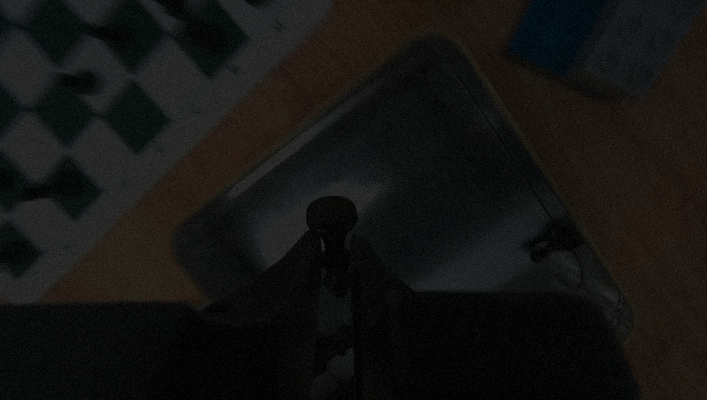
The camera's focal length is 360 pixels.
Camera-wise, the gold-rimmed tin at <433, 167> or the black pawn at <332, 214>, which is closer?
the black pawn
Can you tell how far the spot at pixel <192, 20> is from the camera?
around 20 centimetres
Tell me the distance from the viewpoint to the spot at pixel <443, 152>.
around 22 centimetres
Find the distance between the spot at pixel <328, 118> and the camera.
around 22 centimetres
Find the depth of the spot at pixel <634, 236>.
around 22 centimetres
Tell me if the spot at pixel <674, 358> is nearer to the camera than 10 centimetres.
nope
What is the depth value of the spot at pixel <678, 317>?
around 23 centimetres
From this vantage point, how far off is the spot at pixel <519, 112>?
around 21 centimetres
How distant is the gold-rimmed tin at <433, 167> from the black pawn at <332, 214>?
around 11 centimetres
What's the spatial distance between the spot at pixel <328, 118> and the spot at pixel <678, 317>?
around 25 centimetres
